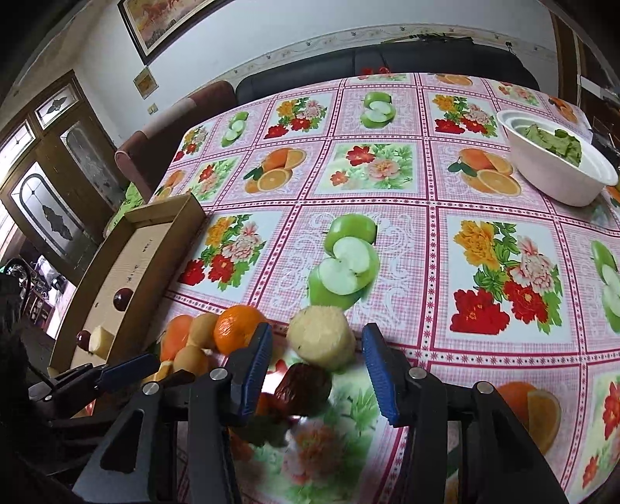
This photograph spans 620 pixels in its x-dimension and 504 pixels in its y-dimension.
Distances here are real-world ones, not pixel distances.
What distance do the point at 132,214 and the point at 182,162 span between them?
15.5 centimetres

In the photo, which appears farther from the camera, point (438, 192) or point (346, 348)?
point (438, 192)

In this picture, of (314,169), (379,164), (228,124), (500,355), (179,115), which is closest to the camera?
(500,355)

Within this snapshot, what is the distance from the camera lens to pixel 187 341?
0.16 metres

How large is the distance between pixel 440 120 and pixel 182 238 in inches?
13.65

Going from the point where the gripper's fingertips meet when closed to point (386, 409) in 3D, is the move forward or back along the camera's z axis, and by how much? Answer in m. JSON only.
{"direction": "back", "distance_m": 0.060}

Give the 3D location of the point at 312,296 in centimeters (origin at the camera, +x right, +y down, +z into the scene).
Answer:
(-0.2, 2.0, 16.4)

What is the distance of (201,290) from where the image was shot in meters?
0.20

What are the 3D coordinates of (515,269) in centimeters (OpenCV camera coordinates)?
(13.9, 0.2, 12.4)

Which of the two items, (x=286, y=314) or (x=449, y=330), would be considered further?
(x=286, y=314)

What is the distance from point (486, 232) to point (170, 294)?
0.29 m

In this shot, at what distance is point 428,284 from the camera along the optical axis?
14.2 centimetres

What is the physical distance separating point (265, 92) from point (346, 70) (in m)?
0.53

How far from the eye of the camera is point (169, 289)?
217mm

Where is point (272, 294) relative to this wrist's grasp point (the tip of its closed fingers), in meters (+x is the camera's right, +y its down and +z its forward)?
(-0.033, -0.016, 0.046)

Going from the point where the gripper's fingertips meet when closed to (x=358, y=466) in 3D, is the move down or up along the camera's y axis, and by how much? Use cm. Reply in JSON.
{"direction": "down", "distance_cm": 6.8}

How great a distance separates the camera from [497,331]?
0.11m

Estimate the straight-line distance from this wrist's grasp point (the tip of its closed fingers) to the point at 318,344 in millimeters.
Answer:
19

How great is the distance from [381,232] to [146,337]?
0.24 m

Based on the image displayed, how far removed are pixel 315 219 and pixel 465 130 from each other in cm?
22.9

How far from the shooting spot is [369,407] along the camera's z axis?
0.11m

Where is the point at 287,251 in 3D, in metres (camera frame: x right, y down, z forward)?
(-0.024, -0.013, 0.196)

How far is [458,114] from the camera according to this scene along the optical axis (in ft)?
0.76

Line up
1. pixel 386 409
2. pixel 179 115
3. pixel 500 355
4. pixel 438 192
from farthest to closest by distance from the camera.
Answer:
pixel 179 115
pixel 438 192
pixel 500 355
pixel 386 409

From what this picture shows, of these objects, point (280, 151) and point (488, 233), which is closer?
point (488, 233)

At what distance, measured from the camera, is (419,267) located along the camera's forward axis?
15.1 centimetres

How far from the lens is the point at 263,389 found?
13.5cm
